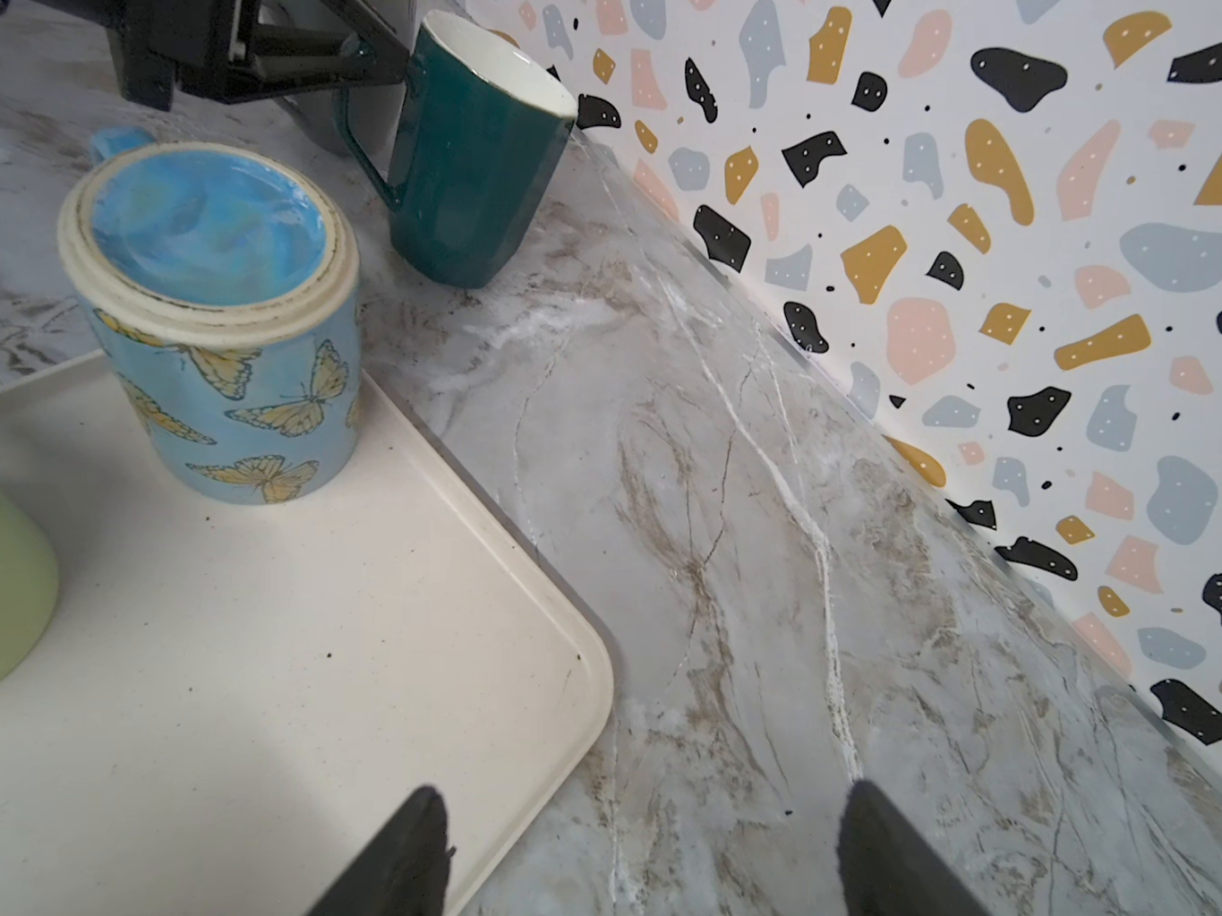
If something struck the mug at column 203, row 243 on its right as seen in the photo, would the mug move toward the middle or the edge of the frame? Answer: The edge.
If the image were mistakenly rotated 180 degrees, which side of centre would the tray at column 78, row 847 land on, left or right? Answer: Right.
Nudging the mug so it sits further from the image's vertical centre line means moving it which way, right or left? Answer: Left.
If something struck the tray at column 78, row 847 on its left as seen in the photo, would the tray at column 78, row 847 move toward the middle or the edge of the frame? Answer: The middle.
